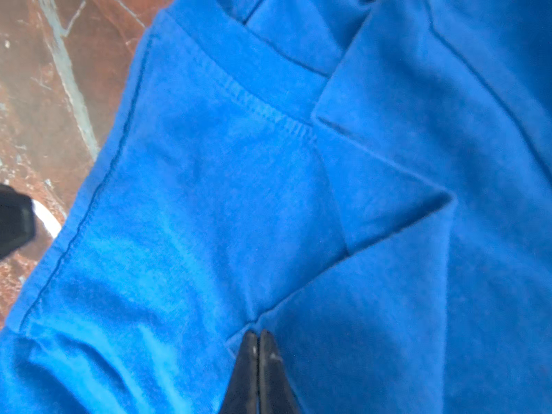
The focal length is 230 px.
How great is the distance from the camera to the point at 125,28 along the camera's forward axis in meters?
0.10

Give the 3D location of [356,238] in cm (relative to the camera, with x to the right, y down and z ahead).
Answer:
(2.9, 1.1, 9.0)

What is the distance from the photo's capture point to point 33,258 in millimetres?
101

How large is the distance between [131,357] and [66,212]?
2.70 inches

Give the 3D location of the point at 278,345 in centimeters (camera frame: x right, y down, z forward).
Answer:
(0.1, 5.0, 9.0)

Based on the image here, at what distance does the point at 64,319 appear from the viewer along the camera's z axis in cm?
9.3

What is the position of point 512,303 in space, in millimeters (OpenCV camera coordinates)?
(81, 31, 88)

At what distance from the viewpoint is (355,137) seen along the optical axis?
87 millimetres

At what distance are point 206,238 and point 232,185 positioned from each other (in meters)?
0.02

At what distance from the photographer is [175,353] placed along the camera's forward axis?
9.4 cm

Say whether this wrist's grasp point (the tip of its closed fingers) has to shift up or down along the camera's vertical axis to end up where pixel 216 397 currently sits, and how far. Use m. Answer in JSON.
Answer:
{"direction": "down", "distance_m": 0.024}

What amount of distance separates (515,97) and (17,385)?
8.49 inches

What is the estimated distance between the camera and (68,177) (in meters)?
0.10

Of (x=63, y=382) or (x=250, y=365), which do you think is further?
(x=63, y=382)

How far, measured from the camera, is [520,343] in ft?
0.29

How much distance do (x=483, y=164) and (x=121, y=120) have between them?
5.26 inches

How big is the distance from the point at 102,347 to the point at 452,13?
0.17 m

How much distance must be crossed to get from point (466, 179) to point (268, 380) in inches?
3.51

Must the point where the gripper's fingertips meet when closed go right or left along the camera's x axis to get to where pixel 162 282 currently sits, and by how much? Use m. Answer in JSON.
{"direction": "left", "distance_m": 0.038}

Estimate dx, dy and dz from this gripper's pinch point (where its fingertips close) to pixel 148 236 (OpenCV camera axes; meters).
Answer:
(-0.045, -0.039, 0.001)

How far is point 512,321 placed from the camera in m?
0.09

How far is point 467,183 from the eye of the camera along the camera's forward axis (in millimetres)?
86

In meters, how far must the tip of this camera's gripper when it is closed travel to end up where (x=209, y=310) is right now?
0.02

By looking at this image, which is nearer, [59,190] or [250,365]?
[250,365]
